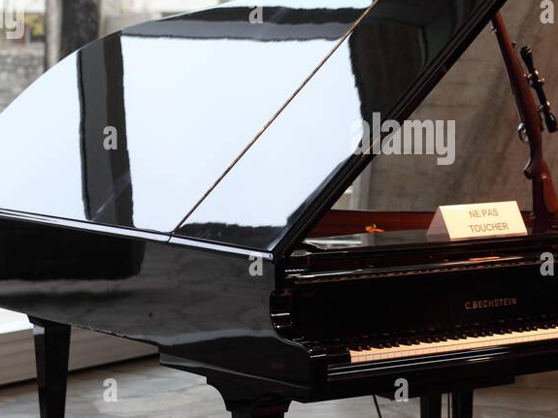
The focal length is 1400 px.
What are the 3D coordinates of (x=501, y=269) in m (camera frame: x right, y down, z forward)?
(0.53, 0.14, 3.31)

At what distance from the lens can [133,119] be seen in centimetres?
395

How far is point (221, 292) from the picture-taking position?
307cm

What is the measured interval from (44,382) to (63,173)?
3.26ft

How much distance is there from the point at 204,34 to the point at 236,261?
1242 millimetres

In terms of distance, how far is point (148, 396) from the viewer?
19.5 ft

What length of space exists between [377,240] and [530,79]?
0.59m

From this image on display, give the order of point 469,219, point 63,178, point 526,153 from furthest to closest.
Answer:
point 526,153, point 63,178, point 469,219

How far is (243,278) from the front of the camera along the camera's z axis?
3.00 meters

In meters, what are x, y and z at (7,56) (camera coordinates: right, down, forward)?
(-1.29, -0.73, 6.79)

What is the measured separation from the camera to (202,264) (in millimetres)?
3126

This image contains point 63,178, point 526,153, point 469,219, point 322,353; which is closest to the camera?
point 322,353

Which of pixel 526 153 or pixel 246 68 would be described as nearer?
pixel 246 68

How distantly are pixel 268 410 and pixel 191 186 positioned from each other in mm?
641

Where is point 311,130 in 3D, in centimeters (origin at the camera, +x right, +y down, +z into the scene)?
(7, -18, 313)

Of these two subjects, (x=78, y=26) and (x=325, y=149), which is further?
(x=78, y=26)

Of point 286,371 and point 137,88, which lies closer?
point 286,371

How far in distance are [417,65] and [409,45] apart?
108 mm

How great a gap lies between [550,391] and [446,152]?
3.75 ft

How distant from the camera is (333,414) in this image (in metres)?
5.56

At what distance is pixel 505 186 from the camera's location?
18.2 ft

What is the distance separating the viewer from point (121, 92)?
4.15 meters

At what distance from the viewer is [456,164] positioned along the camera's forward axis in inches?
216
